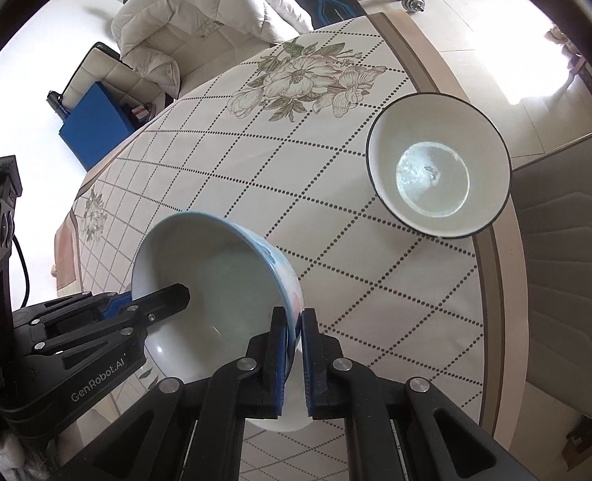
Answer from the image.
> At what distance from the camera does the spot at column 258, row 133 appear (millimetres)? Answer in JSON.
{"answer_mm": 272}
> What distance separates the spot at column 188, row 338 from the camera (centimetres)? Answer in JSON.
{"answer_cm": 15.2}
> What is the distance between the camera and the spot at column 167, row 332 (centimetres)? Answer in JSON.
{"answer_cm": 14.4}
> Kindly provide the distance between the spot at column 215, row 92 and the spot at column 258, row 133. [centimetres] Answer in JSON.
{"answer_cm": 12.0}
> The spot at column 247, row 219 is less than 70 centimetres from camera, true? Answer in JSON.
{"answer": true}
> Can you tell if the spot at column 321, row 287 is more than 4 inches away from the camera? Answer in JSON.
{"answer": true}
